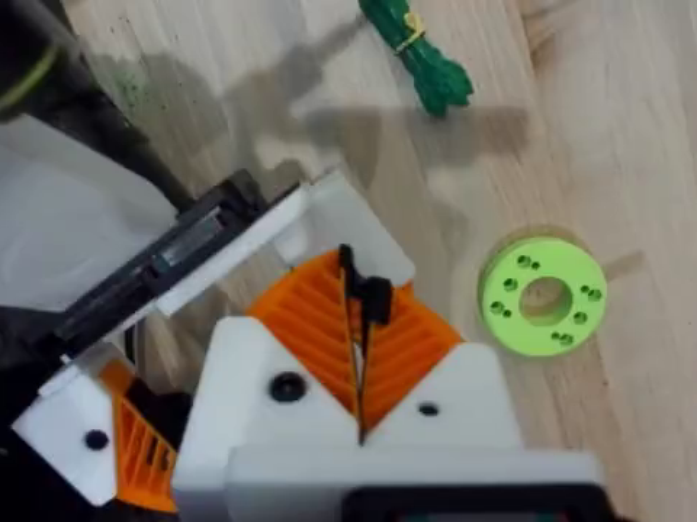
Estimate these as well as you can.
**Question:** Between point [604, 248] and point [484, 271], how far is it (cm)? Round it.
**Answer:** It's about 9 centimetres.

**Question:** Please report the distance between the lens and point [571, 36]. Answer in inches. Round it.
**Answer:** I'd estimate 14 inches.

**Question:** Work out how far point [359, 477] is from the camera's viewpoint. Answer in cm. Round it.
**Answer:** I'd estimate 11 centimetres.

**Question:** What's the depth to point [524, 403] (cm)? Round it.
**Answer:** It's 42 centimetres away.

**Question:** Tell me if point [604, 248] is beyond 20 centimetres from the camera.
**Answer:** yes

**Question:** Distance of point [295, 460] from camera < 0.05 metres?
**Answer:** no

